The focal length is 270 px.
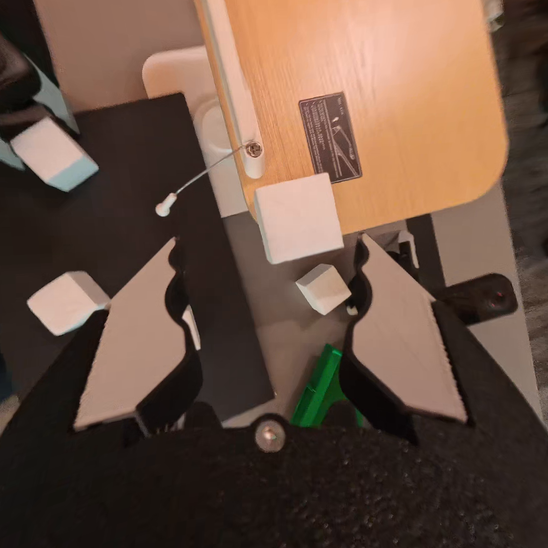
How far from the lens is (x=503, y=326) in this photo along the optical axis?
0.49 meters

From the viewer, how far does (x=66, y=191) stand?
321 millimetres

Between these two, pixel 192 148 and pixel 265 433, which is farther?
pixel 192 148

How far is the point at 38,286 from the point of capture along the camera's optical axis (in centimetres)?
32.2

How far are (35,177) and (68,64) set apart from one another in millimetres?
152

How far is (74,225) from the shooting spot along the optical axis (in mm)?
327

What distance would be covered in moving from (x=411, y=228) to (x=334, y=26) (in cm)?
31.4

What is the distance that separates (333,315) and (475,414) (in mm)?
369

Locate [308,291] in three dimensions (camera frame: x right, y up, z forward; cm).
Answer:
(4.6, -2.2, 36.3)

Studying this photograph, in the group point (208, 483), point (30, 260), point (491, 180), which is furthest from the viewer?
point (30, 260)

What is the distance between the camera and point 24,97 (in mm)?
174

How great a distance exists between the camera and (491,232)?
0.47 meters

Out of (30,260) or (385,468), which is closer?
(385,468)

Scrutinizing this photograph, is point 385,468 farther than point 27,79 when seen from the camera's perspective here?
No

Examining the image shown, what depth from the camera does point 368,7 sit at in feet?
0.69

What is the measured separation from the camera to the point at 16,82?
0.527ft

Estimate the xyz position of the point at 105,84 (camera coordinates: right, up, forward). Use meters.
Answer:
(-0.218, 0.245, 0.338)

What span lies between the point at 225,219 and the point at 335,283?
0.582 ft

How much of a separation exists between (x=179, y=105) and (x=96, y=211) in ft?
0.55

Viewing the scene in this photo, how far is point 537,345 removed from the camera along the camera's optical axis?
1512mm

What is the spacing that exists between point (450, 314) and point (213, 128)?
36.9 cm

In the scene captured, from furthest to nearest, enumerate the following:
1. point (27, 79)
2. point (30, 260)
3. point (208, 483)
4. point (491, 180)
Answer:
point (30, 260) → point (491, 180) → point (27, 79) → point (208, 483)

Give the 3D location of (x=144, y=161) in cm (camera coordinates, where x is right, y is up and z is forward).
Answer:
(-16.5, 14.4, 33.9)
